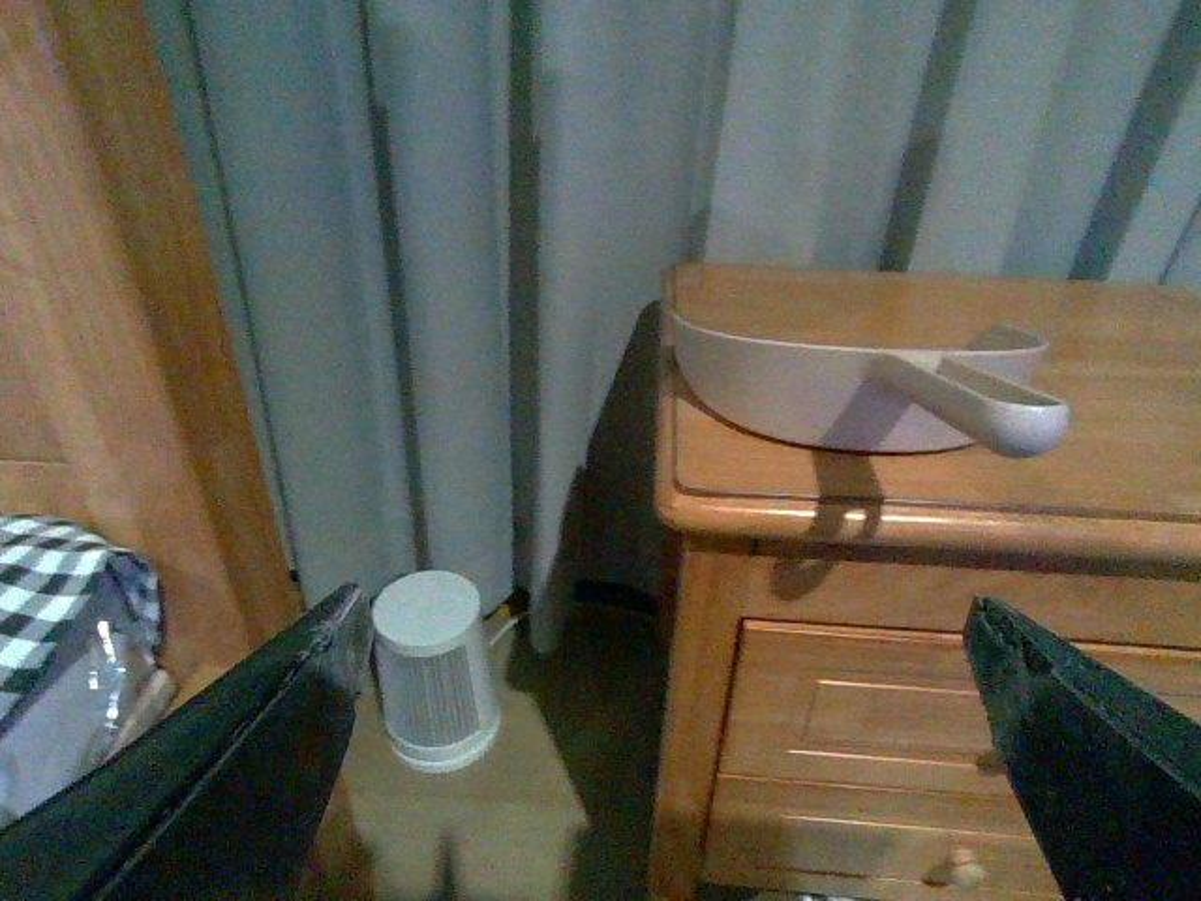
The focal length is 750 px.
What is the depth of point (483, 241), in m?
0.726
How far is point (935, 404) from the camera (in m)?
0.309
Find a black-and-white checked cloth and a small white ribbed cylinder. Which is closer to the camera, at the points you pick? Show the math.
Black-and-white checked cloth: at (59, 582), depth ≈ 31.2 cm
Small white ribbed cylinder: at (436, 669), depth ≈ 76.0 cm
Depths: 31.2 < 76.0
Answer: black-and-white checked cloth
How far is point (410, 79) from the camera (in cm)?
63.8
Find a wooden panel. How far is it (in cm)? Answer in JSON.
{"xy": [92, 280], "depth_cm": 29.2}
